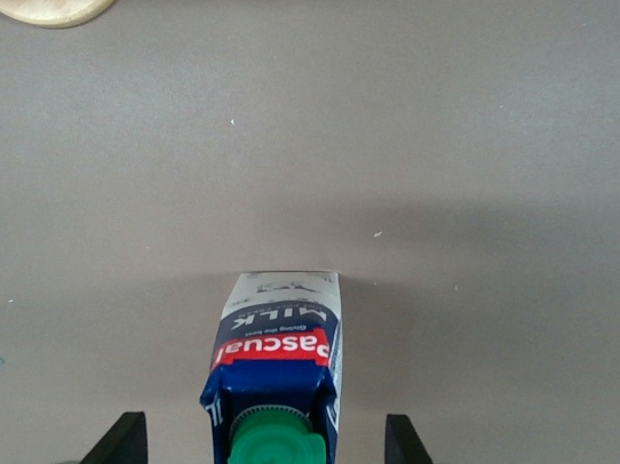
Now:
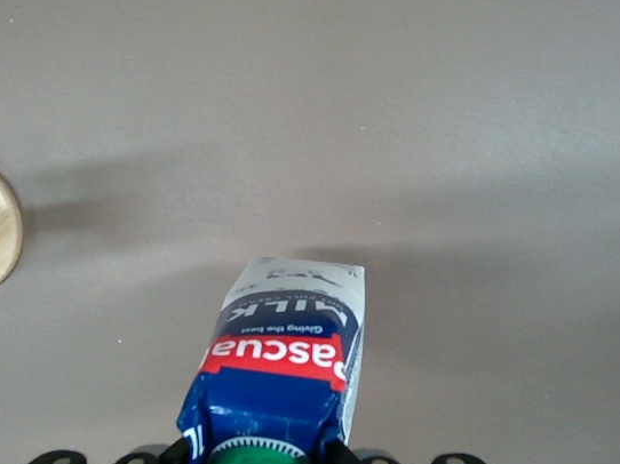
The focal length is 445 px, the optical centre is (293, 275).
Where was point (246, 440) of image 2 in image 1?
moved
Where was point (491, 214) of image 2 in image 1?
out of view
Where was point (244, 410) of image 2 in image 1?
moved
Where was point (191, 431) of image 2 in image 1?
moved
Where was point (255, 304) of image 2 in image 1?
moved
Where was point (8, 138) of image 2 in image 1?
out of view
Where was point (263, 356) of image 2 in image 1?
moved
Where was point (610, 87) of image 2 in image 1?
out of view
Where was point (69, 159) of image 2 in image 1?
out of view
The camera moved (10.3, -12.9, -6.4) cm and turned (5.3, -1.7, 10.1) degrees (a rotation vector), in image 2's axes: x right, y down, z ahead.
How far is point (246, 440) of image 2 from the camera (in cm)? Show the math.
Same point in image 1: it moved, so can't triangulate
Depth ≈ 12.3 cm
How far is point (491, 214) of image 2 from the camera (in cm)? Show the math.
Same point in image 1: out of view, so can't triangulate
Depth ≈ 37.1 cm
